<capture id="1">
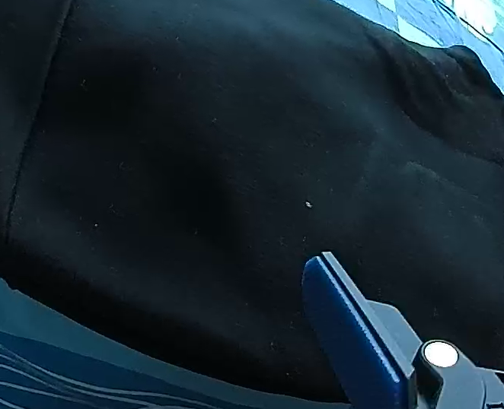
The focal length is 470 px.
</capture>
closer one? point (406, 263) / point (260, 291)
point (260, 291)
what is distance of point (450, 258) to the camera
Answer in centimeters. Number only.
23.7
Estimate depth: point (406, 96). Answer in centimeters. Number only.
25.1
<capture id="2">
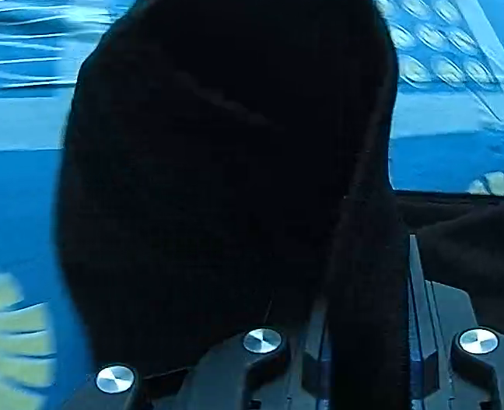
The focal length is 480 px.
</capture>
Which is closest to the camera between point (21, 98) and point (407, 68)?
point (21, 98)
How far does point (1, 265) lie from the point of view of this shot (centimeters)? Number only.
28.3
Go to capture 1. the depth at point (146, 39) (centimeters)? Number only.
17.1
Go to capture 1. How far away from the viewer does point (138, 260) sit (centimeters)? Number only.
15.7
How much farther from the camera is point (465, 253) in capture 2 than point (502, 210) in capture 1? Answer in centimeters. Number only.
5.0
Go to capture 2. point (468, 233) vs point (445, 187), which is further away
point (445, 187)
